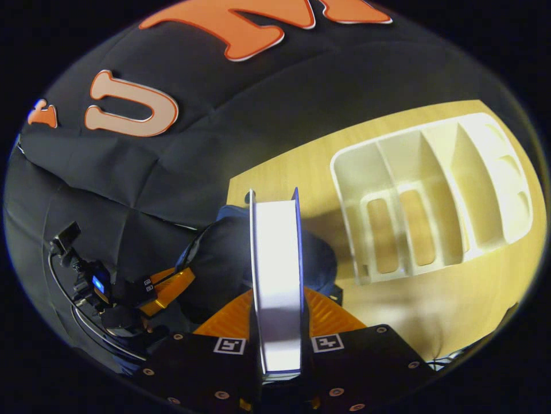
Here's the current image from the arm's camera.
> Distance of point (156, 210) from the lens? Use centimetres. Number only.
69.3
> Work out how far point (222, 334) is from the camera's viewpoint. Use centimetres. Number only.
7.4
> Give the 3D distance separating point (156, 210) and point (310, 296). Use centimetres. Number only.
79.8
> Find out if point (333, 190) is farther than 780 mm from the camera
nope
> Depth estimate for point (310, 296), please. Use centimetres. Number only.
12.2
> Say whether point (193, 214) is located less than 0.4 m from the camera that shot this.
nope
